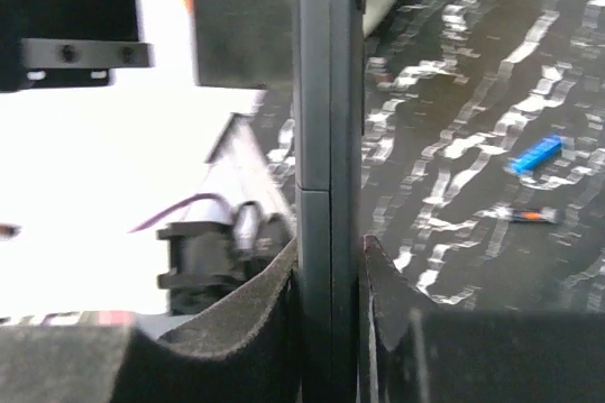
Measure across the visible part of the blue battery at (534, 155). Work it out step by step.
Physical size ≈ 4.1 cm
Edge pixels: (511, 171), (560, 139)
Size in the image = sqrt((560 - 511)^2 + (171 - 139)^2) = 59 px
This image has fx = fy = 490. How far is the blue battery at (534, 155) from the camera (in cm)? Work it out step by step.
Depth = focal length * physical size / size in the image = 490 * 4.1 / 59 = 34.1 cm
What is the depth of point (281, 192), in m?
0.602
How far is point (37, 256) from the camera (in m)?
0.394
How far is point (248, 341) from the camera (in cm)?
6.6
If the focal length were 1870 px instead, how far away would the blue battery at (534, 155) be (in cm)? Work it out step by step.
Depth = focal length * physical size / size in the image = 1870 * 4.1 / 59 = 129.9 cm
